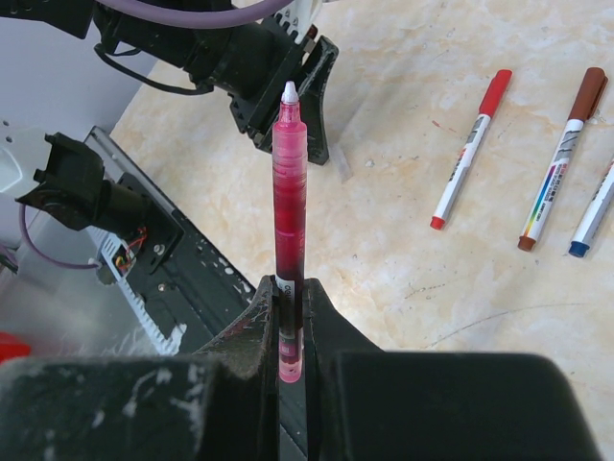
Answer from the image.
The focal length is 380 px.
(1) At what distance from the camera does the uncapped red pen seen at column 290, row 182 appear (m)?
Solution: Estimated at 0.104 meters.
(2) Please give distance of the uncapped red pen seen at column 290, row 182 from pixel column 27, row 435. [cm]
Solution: It comes to 8.2 centimeters.
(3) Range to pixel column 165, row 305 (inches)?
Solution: About 17.1 inches.
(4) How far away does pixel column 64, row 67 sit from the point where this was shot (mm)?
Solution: 634 millimeters from the camera.
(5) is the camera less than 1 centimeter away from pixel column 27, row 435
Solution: nope
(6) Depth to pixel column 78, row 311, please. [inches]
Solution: Approximately 21.0 inches.
